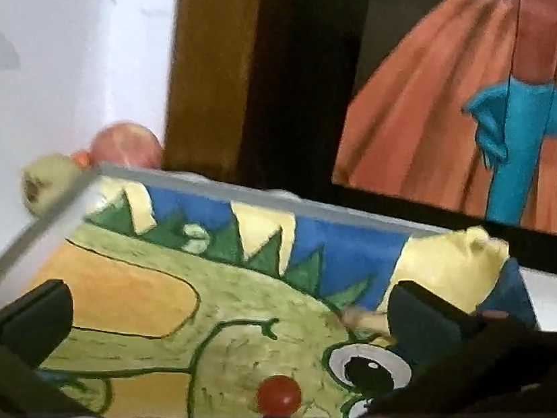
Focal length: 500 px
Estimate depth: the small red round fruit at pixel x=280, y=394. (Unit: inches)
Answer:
about 9.6 inches
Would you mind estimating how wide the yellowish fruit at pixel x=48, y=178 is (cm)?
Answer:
about 5.3 centimetres
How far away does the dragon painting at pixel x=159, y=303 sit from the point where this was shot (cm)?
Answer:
about 32.4 centimetres
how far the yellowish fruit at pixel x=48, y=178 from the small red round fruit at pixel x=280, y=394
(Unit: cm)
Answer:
about 24.6 centimetres
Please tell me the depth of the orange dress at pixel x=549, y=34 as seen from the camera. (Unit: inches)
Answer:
about 22.1 inches
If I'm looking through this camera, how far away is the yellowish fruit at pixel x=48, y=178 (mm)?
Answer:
about 380 millimetres
